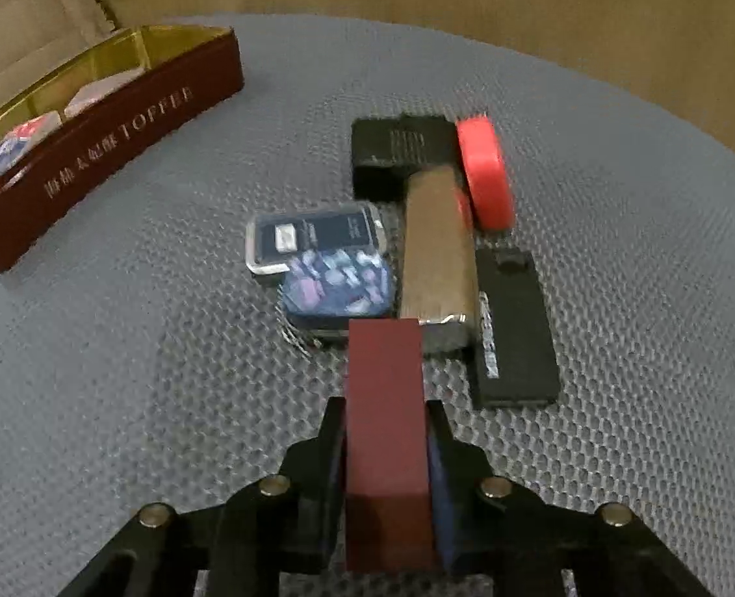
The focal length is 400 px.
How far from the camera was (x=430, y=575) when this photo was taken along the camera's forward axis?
104 millimetres

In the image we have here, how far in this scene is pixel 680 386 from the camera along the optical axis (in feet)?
0.448

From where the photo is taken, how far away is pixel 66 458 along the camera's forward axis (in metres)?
0.119

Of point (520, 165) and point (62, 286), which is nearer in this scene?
point (62, 286)

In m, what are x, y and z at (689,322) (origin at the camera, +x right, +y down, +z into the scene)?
(0.164, 0.012, 0.154)

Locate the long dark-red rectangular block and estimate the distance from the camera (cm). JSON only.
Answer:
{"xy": [385, 426], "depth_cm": 10.3}

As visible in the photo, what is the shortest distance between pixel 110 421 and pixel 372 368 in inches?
4.32

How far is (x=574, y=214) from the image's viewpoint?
19.2cm

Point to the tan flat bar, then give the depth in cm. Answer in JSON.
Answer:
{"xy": [437, 251], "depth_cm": 14.9}

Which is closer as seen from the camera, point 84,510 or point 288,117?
point 84,510

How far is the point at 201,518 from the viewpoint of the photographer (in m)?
0.074

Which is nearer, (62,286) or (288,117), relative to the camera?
(62,286)

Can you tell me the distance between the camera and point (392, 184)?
0.597 ft

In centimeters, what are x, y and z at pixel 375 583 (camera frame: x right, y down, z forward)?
(0.1, 9.0, 10.3)

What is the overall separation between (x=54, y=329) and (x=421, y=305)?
0.175 m

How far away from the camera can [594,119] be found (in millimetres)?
253

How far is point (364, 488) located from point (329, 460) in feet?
0.044

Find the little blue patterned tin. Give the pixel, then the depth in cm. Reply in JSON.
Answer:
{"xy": [336, 288], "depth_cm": 14.3}

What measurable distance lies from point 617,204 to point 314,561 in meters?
0.234

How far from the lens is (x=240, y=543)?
0.204 feet
